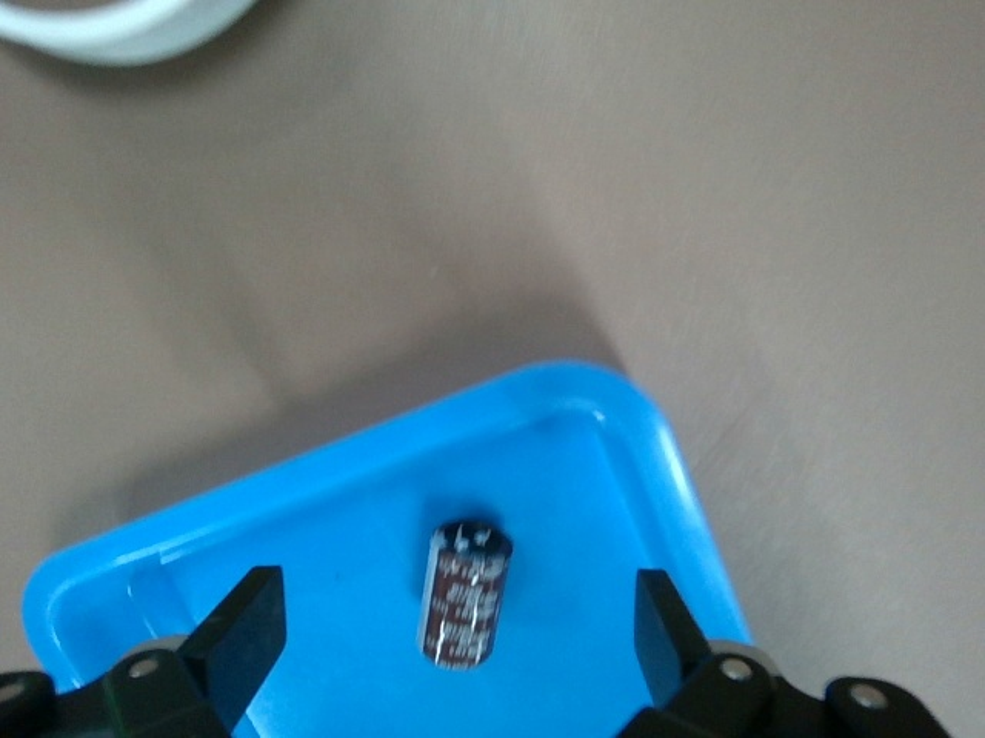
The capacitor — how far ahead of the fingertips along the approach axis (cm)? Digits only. 3.9
